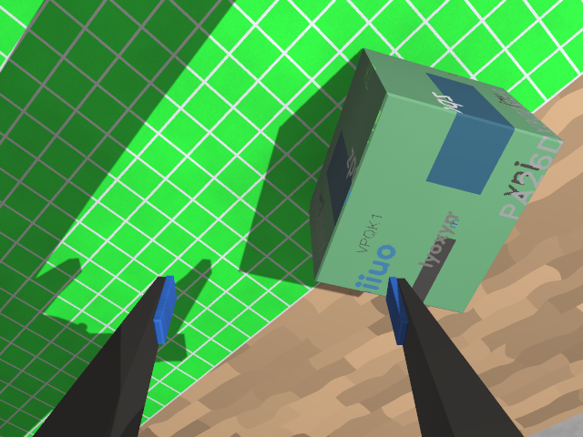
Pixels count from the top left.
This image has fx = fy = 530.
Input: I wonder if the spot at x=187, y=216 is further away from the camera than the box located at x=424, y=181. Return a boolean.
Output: true
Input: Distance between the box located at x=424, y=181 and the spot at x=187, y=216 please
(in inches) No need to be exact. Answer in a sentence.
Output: Between the box located at x=424, y=181 and the spot at x=187, y=216, the distance is 5 inches.
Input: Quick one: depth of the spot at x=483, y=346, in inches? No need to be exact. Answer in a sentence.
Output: The camera sees the spot at x=483, y=346 at a depth of 13 inches.
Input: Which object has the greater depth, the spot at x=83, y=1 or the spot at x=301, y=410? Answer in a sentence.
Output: Of the spot at x=83, y=1 and the spot at x=301, y=410, the one sitting further away is the spot at x=301, y=410.
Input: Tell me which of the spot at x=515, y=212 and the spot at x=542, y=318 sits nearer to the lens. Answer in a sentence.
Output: Between the spot at x=515, y=212 and the spot at x=542, y=318, the one closer to the camera is the spot at x=515, y=212.
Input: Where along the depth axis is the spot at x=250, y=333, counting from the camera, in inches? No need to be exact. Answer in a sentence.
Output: In this image, the depth of the spot at x=250, y=333 is roughly 13 inches.
